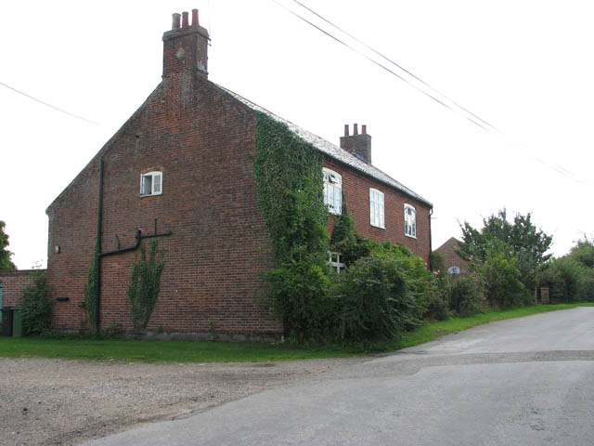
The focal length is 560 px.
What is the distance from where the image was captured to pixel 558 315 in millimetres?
23828

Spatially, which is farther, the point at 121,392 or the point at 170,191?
the point at 170,191

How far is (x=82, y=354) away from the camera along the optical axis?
14281 mm

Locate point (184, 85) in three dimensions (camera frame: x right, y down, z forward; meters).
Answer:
(-3.71, -4.54, 18.58)

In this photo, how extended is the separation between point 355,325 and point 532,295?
72.4 ft

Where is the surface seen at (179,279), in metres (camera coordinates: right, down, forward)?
(-3.67, 1.75, 17.62)

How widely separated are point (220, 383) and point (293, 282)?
5297mm

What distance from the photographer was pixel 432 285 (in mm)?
19344

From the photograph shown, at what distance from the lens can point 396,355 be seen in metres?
12.8

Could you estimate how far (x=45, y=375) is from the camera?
11.0 metres

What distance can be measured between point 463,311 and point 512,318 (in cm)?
236

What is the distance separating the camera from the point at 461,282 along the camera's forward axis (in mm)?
22094

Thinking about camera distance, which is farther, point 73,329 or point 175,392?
point 73,329

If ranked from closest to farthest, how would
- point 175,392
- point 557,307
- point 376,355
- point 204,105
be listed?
1. point 175,392
2. point 376,355
3. point 204,105
4. point 557,307

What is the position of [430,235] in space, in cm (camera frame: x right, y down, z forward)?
(667, 63, 2823)

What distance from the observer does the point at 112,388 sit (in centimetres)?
937

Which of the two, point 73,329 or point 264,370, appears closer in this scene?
point 264,370

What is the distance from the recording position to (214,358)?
13.1 meters

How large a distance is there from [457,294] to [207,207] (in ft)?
34.7

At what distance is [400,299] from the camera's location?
14039mm

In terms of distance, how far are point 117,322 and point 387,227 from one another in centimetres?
1099

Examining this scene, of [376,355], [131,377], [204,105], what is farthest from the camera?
[204,105]

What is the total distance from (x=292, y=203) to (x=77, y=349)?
707cm
